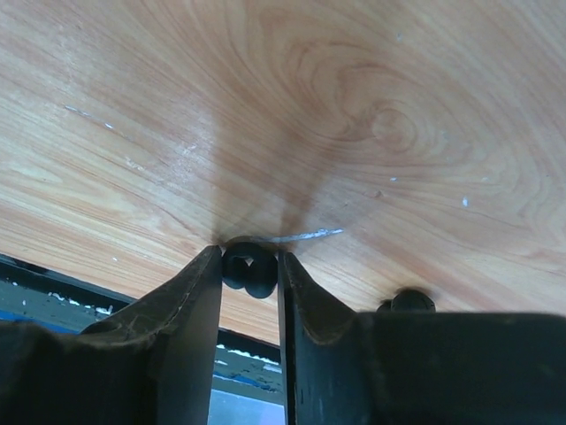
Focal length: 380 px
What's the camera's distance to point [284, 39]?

0.079 m

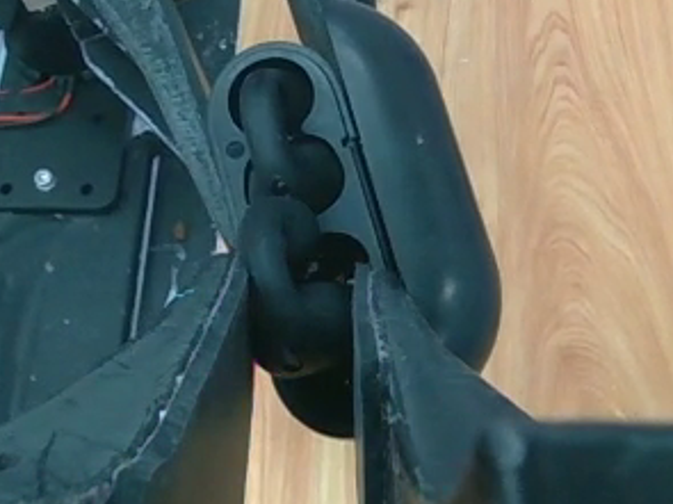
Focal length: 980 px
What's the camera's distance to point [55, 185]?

0.475 m

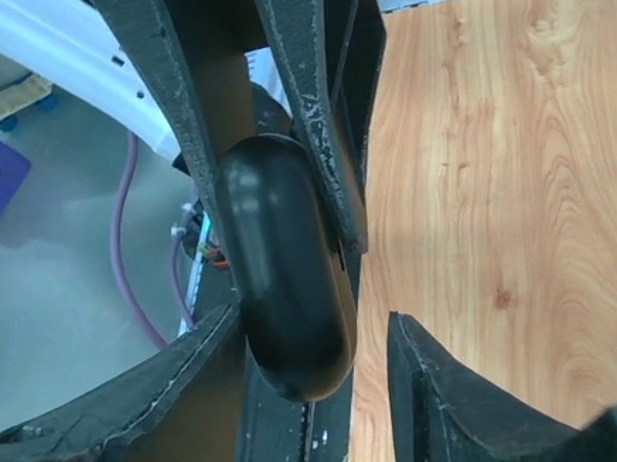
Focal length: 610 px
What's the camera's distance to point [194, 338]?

0.121 m

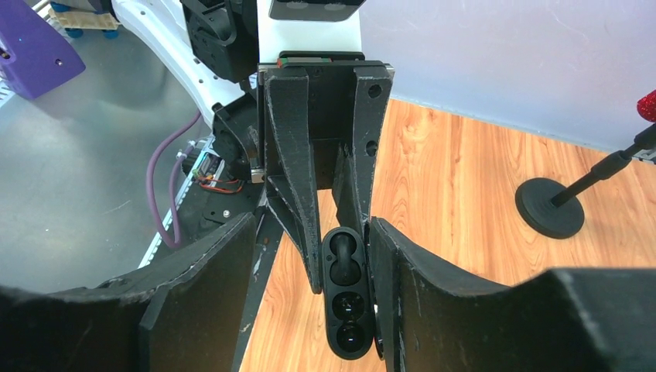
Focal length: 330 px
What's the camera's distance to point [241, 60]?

0.285 m

